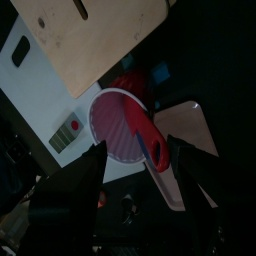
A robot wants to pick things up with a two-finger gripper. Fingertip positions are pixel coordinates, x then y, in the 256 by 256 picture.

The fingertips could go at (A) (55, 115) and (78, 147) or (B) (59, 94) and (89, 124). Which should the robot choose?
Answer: A

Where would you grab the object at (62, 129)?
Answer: [[59, 119], [76, 141]]

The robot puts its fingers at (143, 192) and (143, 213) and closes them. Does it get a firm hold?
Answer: No

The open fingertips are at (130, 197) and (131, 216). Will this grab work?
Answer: Yes

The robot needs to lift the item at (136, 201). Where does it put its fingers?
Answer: [[119, 204], [140, 212]]

